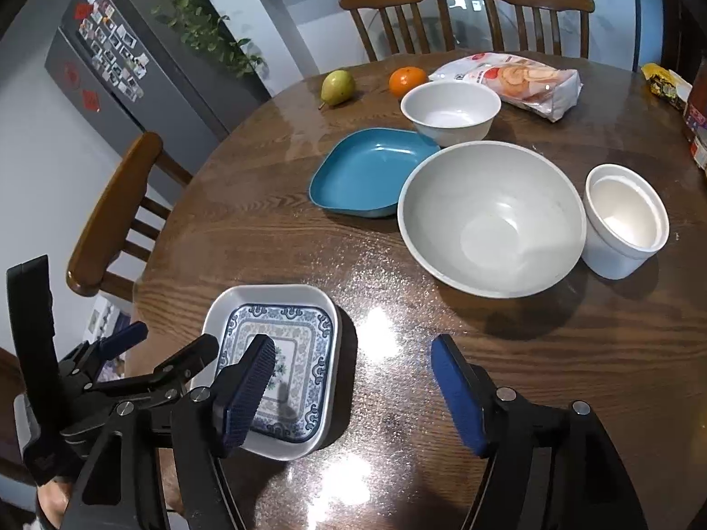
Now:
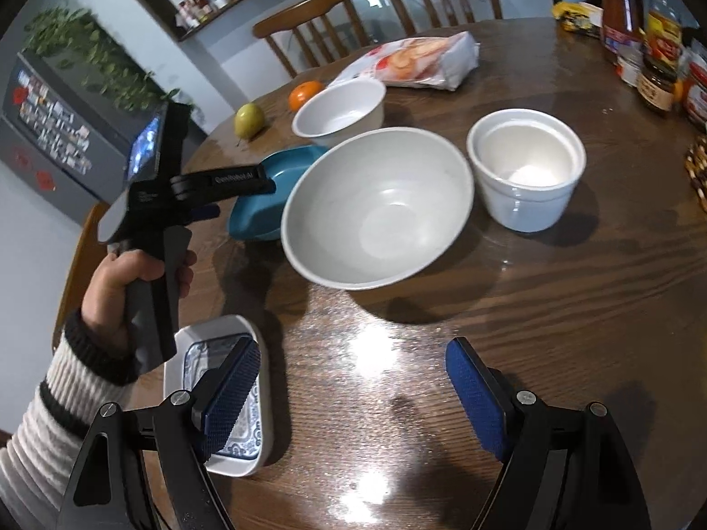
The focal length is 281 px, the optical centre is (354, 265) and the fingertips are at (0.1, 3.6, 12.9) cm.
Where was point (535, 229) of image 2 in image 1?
[611, 276]
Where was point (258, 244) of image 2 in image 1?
[339, 216]
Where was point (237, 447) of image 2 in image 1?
[281, 428]
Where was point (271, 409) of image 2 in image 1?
[333, 392]
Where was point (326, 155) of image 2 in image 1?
[448, 149]
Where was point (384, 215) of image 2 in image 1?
[488, 225]
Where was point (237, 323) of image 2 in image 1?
[307, 294]
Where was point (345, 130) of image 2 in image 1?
[460, 129]
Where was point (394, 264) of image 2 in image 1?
[493, 276]
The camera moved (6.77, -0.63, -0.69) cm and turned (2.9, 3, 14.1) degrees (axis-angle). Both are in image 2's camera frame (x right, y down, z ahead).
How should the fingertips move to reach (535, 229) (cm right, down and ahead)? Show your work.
Match in image 1: (611, 276)
Lens distortion: too large to triangulate
Depth ≈ 17.8 cm
Right of the camera ≈ 13.6 cm
Down from the camera ≈ -2.7 cm
Offset = (right, down, depth) − fingertips = (13.6, -2.7, 17.8) − (0.1, 3.6, 12.9) = (13.5, -6.3, 4.9) cm
Between the fingers? no
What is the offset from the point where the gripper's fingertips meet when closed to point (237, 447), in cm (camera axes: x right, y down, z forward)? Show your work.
Match in image 1: (281, 428)
Lens distortion: too large to triangulate
Depth ≈ 19.6 cm
Right of the camera ≈ -10.4 cm
Down from the camera ≈ 16.3 cm
Offset = (right, down, depth) − fingertips = (-10.4, 16.3, 19.6) − (0.1, 3.6, 12.9) = (-10.5, 12.7, 6.7) cm
Between the fingers? no
